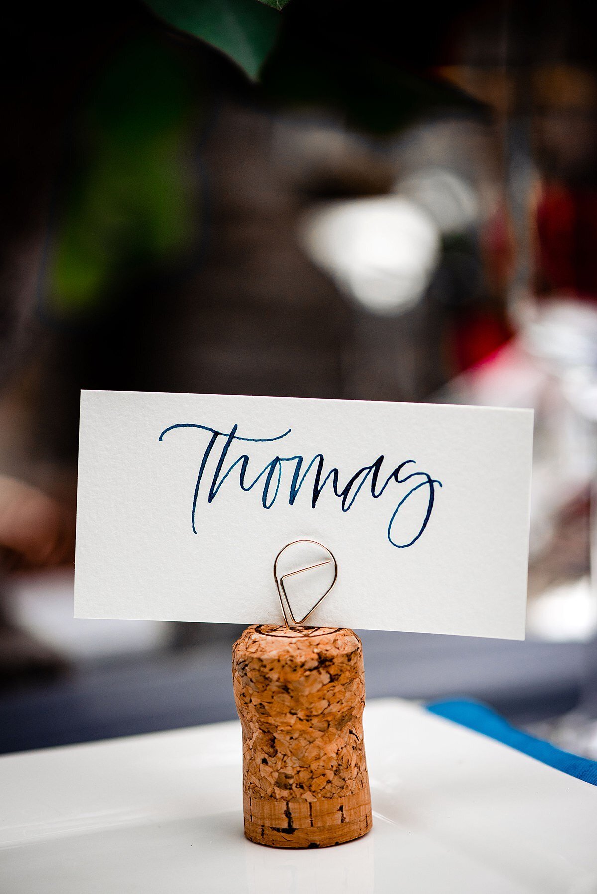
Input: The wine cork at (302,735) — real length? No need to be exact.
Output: 4 centimetres
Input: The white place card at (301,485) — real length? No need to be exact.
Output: 9 centimetres
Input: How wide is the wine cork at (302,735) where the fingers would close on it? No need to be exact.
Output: 2 centimetres
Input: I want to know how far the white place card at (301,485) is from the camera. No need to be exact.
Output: 25 centimetres
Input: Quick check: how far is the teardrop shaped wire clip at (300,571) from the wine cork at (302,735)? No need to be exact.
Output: 3 centimetres
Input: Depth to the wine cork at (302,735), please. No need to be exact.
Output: 24 centimetres
